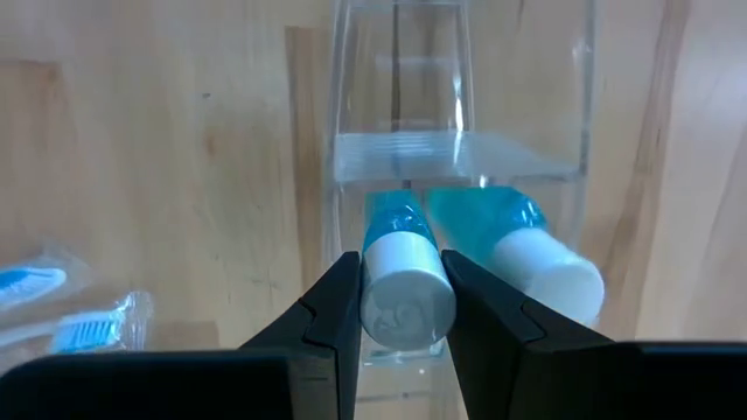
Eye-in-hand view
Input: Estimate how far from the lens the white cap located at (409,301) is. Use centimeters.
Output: 8.1 cm
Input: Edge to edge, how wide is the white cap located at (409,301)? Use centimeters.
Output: 1.9 cm
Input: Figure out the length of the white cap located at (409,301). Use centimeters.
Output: 2.8 cm
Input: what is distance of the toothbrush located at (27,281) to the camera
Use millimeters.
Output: 155 mm
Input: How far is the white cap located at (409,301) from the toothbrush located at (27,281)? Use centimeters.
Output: 16.7 cm
